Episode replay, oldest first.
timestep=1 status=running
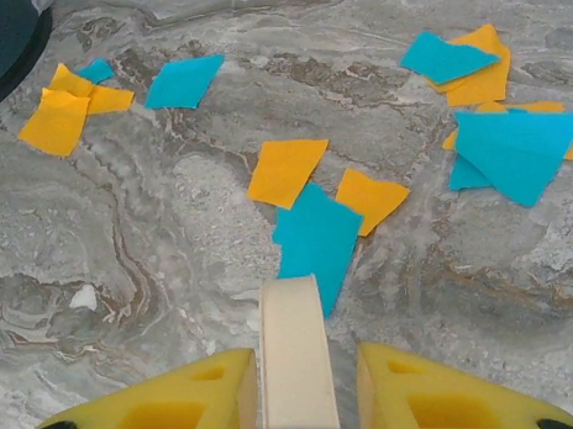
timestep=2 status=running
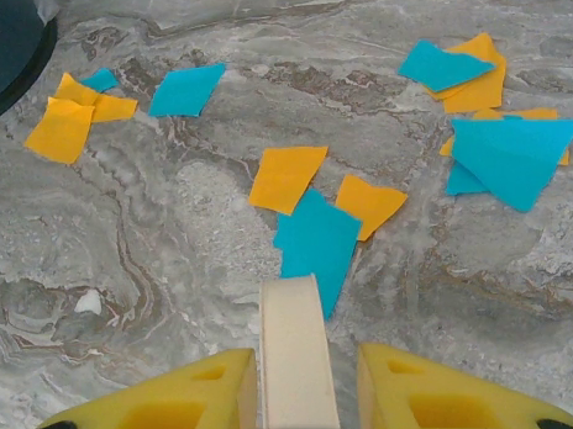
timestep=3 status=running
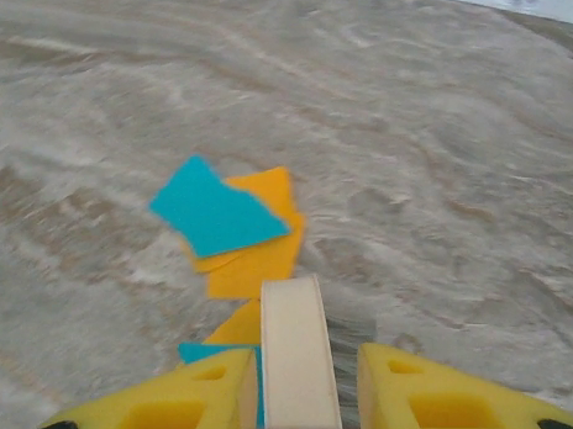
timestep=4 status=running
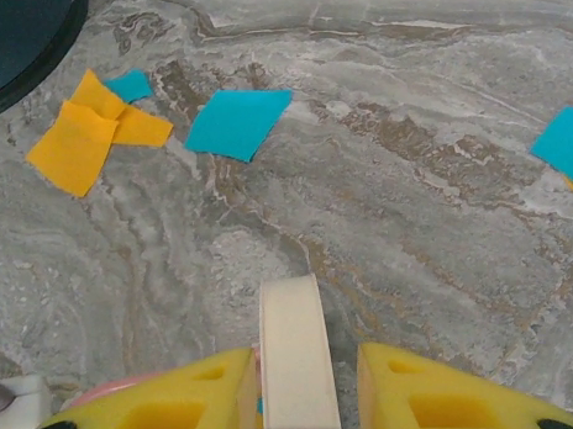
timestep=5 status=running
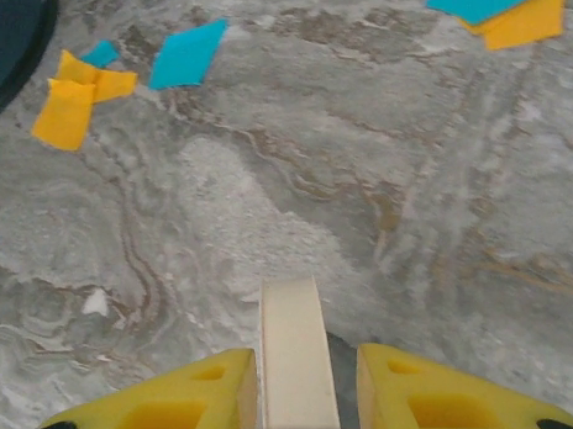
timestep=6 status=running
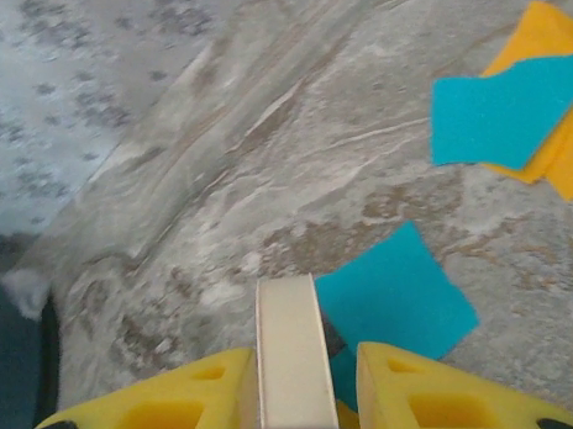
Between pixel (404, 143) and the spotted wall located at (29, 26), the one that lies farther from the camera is the spotted wall located at (29, 26).
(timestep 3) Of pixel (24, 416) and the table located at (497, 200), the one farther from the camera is the table located at (497, 200).
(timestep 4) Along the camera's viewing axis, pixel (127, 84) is 369 mm out.
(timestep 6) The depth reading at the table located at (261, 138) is 297 mm.
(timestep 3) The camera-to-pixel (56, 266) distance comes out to 233 mm.
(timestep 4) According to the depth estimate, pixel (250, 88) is 342 mm from the camera.
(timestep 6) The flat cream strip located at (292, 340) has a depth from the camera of 103 mm.
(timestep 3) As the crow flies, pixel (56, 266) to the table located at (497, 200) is 247 mm.
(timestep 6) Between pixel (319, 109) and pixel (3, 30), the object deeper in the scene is pixel (3, 30).
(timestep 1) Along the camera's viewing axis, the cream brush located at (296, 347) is 156 mm out.
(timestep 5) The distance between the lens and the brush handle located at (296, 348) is 160 mm.
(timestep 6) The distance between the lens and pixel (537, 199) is 173 mm.
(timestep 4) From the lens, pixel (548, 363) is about 225 mm away.
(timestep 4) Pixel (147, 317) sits 281 mm from the camera.
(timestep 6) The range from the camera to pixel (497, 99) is 190 mm.
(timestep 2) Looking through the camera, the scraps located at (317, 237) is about 329 mm away.
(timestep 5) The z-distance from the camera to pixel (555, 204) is 229 mm.
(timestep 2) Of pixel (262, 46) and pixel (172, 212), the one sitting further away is pixel (262, 46).
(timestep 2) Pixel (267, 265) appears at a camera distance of 329 mm.
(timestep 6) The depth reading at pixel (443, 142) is 204 mm.
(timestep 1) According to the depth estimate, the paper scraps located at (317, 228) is 323 mm from the camera.
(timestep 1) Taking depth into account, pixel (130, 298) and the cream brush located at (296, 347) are 210 mm apart.
